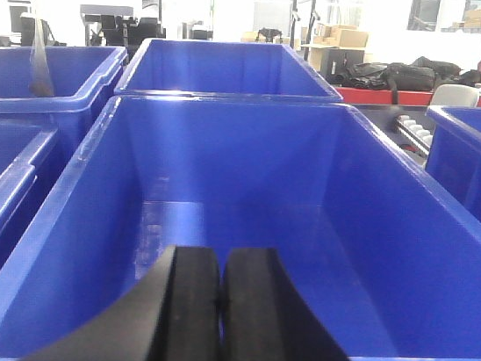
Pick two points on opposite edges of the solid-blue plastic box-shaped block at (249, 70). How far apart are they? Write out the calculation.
Actual size ≈ 34.4 cm
Endpoints: (127, 66), (318, 73)
Apparent size = √((318 - 127)² + (73 - 66)²) = 191 px
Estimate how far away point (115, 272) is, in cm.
51.5
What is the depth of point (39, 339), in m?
0.288
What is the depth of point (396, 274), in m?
0.447
